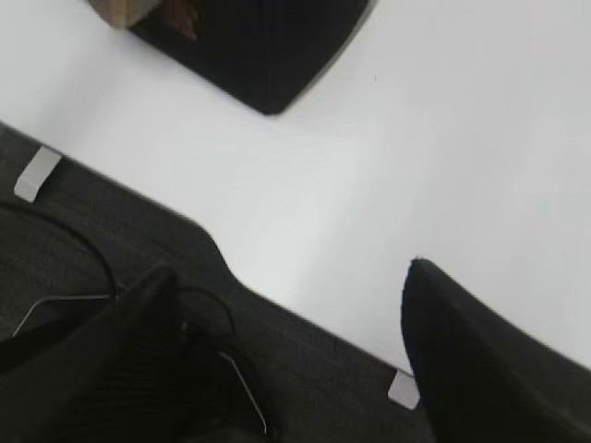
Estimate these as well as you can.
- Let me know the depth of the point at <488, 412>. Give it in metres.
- about 0.074 metres
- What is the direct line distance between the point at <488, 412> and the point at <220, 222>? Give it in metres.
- about 0.281 metres
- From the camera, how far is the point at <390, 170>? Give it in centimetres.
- about 34.9 centimetres
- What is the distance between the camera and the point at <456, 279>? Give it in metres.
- about 0.322 metres
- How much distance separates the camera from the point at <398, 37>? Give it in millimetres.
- about 384 millimetres
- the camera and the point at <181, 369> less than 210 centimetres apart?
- yes
